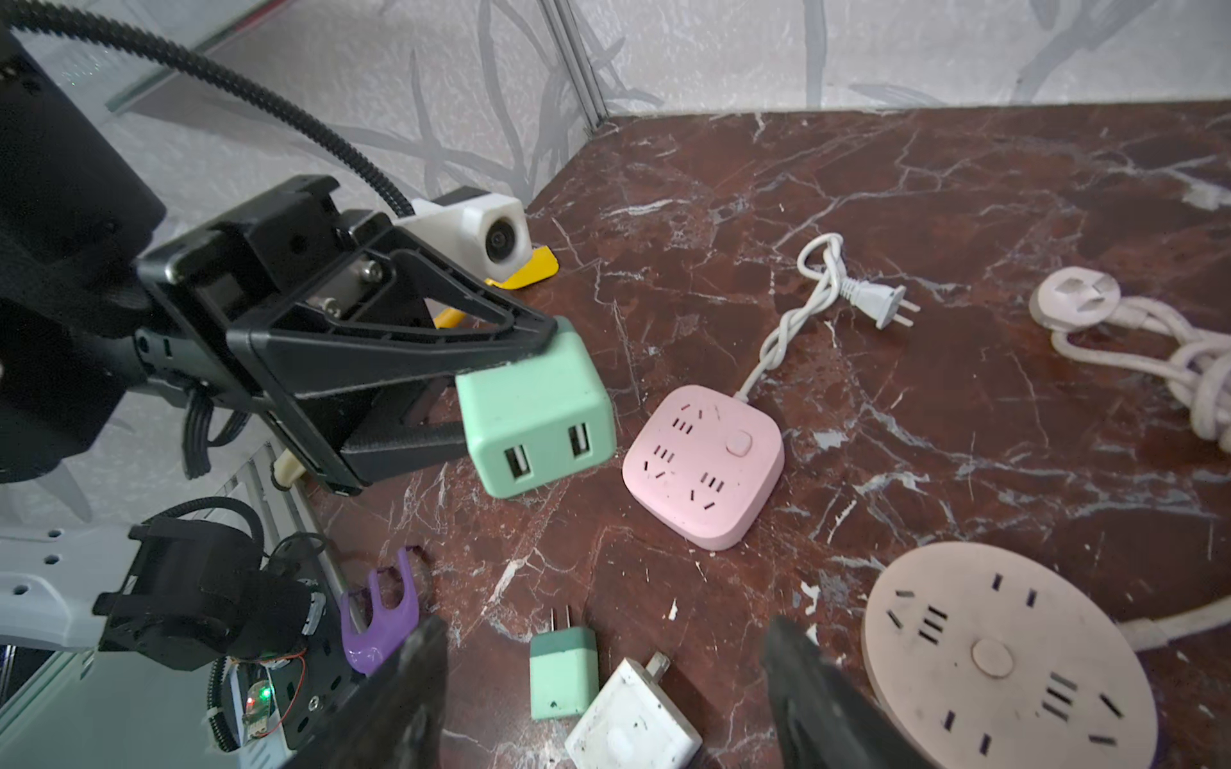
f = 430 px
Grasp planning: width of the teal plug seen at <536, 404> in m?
About 0.038m
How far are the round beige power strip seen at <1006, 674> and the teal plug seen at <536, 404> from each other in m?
About 0.246m
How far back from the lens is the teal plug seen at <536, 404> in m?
About 0.117m
